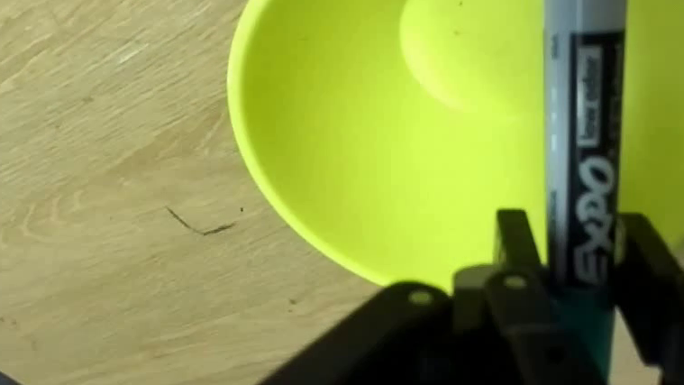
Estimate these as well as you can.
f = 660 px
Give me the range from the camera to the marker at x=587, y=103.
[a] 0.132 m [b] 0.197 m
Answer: a
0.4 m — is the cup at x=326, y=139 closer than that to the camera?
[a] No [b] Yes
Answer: b
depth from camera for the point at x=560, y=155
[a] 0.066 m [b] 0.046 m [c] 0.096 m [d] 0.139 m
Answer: d
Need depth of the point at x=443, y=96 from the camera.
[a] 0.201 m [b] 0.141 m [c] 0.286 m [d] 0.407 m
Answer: c
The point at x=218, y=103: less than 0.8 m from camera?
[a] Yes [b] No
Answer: a
